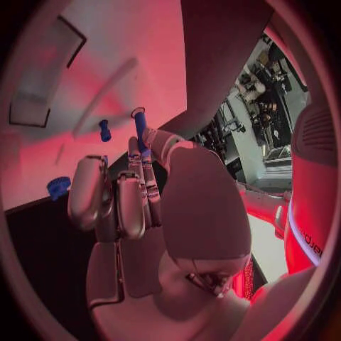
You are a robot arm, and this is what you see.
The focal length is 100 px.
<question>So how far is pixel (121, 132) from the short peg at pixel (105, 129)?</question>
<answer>53 mm.</answer>
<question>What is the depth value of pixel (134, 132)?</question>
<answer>182 mm.</answer>
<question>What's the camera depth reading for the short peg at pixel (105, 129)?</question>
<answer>99 mm.</answer>
